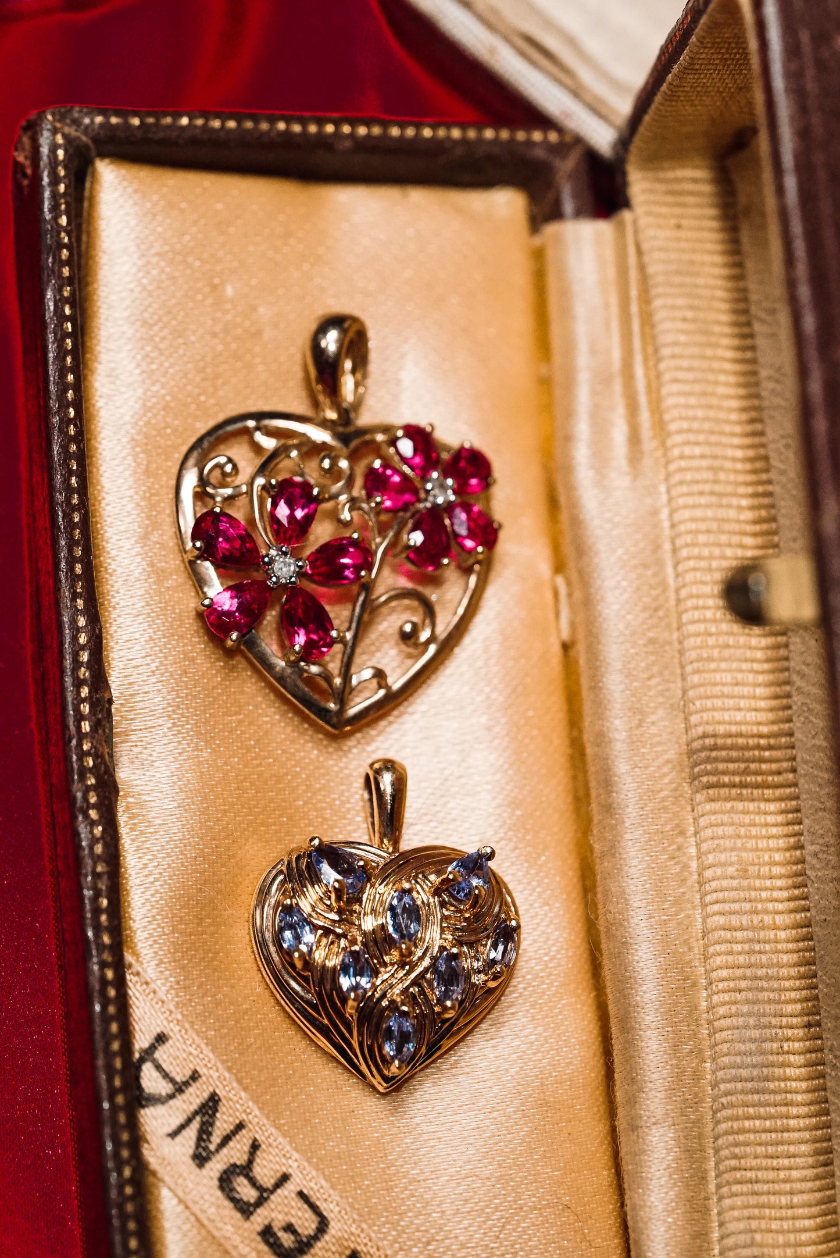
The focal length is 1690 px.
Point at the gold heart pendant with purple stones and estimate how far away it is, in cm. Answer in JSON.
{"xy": [337, 541], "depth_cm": 11.8}
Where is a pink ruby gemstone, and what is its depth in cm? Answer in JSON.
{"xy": [306, 624], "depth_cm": 11.7}
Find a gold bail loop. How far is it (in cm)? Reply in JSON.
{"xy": [338, 366], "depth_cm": 12.2}
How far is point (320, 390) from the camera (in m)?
0.12
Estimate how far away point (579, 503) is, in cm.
12.7
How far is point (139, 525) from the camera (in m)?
0.12
